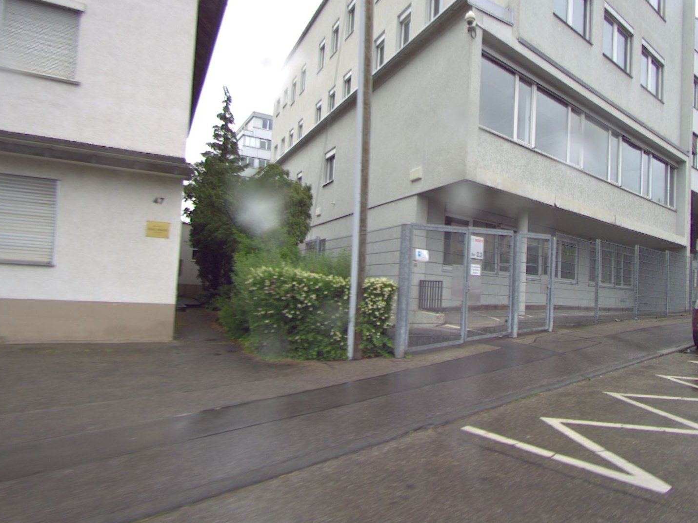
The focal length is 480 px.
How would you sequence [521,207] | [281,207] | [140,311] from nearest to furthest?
[140,311] < [281,207] < [521,207]

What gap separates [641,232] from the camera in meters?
17.2

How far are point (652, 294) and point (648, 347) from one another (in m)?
15.2

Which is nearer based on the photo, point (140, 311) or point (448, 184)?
point (140, 311)

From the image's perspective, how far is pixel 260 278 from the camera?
8.06m

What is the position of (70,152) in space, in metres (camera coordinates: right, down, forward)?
(-4.74, -1.79, 8.61)

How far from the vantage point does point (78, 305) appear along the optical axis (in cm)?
906

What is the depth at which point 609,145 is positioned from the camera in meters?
18.1

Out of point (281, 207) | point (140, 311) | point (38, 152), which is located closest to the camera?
point (38, 152)

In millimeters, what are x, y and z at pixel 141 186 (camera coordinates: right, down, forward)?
(-3938, -1364, 9506)

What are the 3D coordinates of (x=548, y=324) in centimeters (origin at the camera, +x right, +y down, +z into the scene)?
(444, 134, 1046)

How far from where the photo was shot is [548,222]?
1638 cm

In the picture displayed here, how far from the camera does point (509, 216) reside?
15.3 metres

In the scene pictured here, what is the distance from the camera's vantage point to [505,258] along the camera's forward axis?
9467 millimetres

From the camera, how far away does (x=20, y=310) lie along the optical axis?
8.75 m

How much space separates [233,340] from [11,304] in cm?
373

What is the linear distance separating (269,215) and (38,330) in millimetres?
4688

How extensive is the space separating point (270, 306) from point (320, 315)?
882 millimetres

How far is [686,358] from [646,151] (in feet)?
41.7

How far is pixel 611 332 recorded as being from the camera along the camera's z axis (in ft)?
34.8

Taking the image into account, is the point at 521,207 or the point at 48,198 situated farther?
the point at 521,207

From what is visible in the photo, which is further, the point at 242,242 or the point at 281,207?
the point at 281,207

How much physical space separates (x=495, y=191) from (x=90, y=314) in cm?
924
